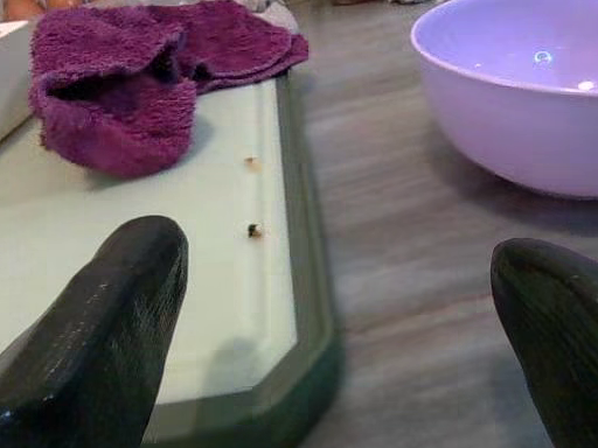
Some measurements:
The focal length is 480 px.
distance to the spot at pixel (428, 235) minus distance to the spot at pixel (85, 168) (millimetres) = -56
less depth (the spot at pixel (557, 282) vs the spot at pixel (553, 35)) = spot at pixel (557, 282)
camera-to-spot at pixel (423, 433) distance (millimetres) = 127
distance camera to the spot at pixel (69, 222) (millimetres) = 208
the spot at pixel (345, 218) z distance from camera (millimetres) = 207
